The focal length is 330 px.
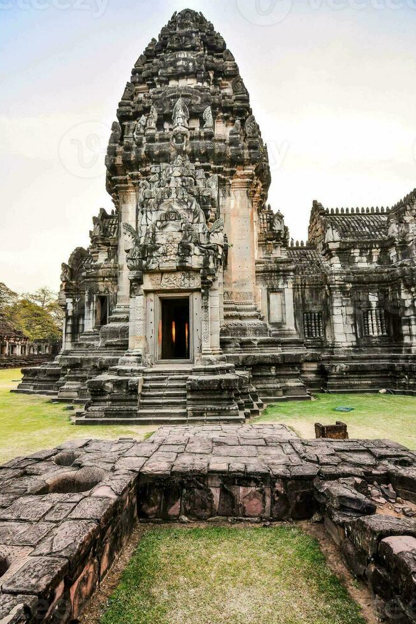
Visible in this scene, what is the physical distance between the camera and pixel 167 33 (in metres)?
16.3

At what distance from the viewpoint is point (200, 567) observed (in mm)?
2844

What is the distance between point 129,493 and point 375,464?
305cm

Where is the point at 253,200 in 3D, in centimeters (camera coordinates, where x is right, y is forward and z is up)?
(196, 1400, 480)

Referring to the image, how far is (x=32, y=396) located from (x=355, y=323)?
13705mm

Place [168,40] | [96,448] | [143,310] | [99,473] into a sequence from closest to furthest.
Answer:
[99,473] → [96,448] → [143,310] → [168,40]

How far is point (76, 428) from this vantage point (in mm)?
7547

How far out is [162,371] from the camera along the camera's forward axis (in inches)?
350

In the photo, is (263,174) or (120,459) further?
(263,174)

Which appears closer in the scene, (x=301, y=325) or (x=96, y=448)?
(x=96, y=448)

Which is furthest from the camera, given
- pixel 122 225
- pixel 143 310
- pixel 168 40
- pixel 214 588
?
pixel 168 40

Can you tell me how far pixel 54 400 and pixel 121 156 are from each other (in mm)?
9550

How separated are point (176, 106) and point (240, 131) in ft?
9.22

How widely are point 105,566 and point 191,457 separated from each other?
1.63 metres

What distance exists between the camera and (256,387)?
1057 cm

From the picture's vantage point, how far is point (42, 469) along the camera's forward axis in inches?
162

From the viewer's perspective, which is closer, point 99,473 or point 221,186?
point 99,473

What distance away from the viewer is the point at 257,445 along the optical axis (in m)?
4.82

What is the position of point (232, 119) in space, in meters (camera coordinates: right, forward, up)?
(1.10, 14.69, 8.68)

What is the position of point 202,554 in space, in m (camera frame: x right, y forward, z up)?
(-0.05, 3.01, -2.24)

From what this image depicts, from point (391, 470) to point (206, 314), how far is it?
6.06m

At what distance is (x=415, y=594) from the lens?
2102mm

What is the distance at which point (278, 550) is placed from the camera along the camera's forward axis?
3.09 m
